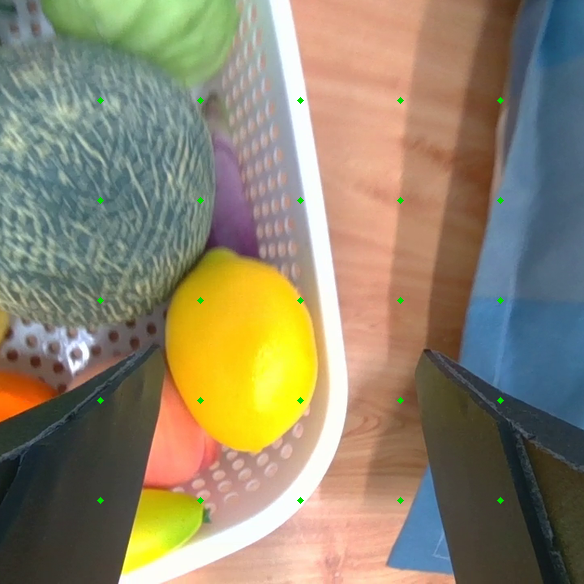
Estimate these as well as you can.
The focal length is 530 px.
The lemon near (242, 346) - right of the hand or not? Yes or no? No.
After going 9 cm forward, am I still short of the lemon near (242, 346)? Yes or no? No.
